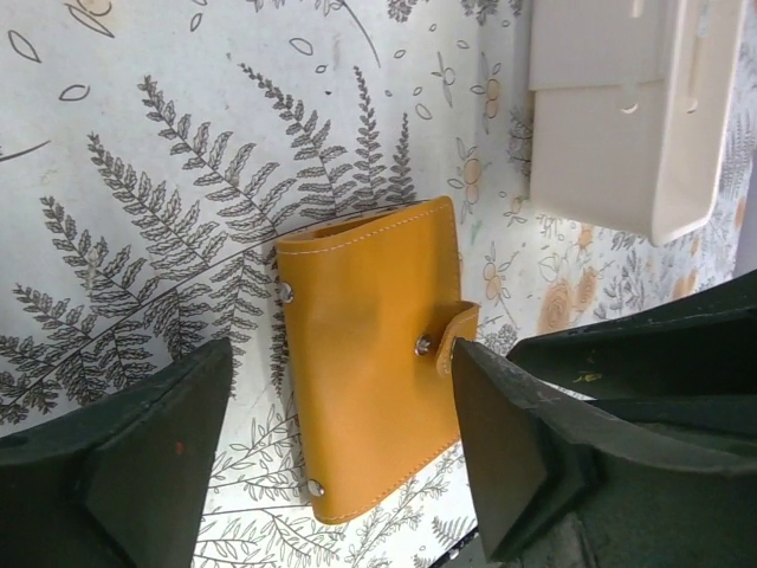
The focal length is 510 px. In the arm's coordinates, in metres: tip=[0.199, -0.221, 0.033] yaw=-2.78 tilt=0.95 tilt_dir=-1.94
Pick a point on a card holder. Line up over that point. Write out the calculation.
Card holder: at (380, 314)
Spot straight below the gripper: (316, 343)
Offset right in the image ~ 0.024 m
Offset up in the image ~ 0.006 m
Image right, in the arm's axes = (cos(yaw), sin(yaw)) = (cos(-2.78), sin(-2.78)) = (-0.935, -0.354)
Image up, in the arm's axes = (-sin(yaw), cos(yaw)) = (0.354, -0.935)
Move = offset right * image right + offset up * image up = 0.024 * (-0.935, -0.354) + 0.006 * (0.354, -0.935) = (-0.020, -0.014) m
Goal = tip + move = (0.199, -0.221) + (-0.020, -0.014) = (0.179, -0.235) m
Distance to move = sqrt((-0.020)**2 + (-0.014)**2) = 0.024 m
Lined up before moving (within 0.02 m)? 0.024 >= 0.02, so no
